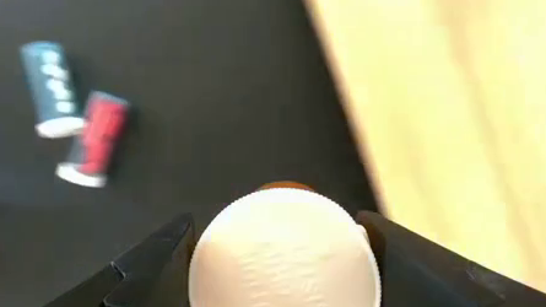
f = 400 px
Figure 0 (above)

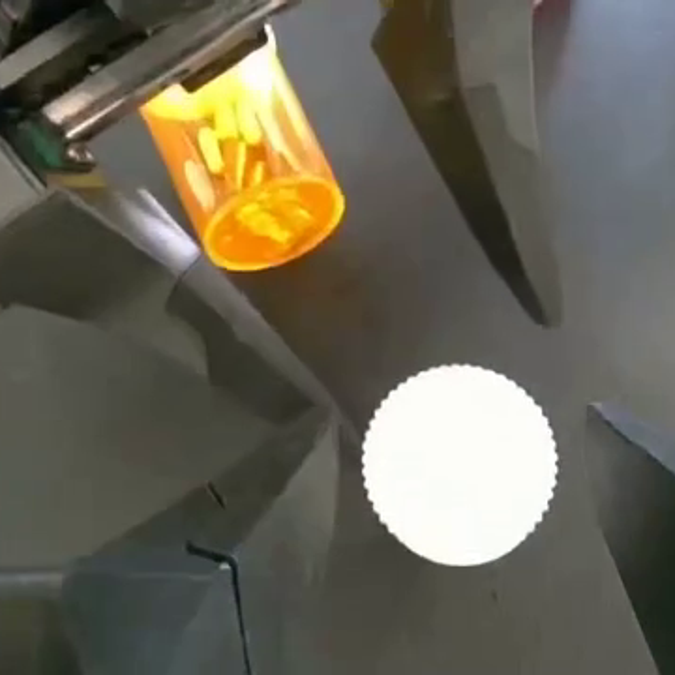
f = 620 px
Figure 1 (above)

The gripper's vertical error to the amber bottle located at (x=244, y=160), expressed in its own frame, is 4.3 cm up.
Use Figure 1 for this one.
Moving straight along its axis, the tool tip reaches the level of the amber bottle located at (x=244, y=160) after 6.7 cm.
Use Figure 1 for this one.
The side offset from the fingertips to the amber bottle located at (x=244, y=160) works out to 5.6 cm to the left.
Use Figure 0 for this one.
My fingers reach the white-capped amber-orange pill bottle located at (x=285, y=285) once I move 0.2 cm to the left, 0.2 cm down and 1.9 cm back.
